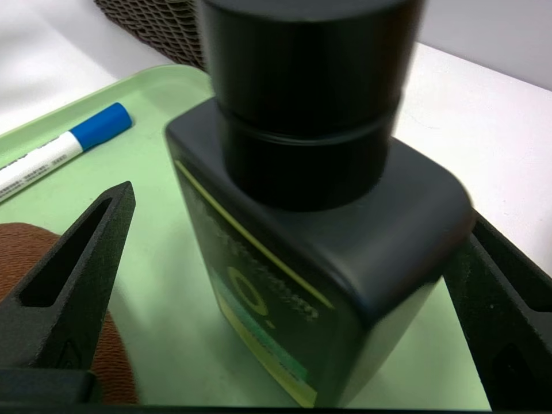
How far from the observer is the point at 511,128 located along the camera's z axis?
24.8 cm

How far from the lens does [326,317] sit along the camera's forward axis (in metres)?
0.07

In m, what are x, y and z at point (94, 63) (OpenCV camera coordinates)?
(-0.160, -0.127, 0.315)

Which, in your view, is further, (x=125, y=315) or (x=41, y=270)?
(x=125, y=315)

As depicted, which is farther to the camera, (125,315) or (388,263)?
(125,315)

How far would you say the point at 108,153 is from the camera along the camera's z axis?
23.4cm

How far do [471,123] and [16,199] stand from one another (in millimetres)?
289

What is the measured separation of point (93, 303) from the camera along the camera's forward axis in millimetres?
83

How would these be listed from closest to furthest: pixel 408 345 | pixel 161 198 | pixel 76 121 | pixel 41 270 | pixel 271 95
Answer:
pixel 271 95, pixel 41 270, pixel 408 345, pixel 161 198, pixel 76 121

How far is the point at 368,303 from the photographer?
0.06m

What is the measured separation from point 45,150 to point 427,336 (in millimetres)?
227

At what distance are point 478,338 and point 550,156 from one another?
0.19 metres

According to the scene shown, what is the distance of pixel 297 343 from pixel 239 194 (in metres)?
0.04

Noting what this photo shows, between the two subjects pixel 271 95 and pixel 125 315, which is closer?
pixel 271 95

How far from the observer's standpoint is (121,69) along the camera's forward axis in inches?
12.14

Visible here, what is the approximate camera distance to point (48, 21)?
0.38m

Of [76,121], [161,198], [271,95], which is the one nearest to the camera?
[271,95]

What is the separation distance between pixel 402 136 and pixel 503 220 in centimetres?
7.7

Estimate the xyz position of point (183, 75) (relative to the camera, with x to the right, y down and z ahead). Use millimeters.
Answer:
(-71, -101, 281)

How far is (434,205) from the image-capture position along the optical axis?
0.225 feet

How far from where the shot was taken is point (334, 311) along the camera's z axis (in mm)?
66

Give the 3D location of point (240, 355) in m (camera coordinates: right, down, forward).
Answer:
(-0.015, 0.061, 0.152)
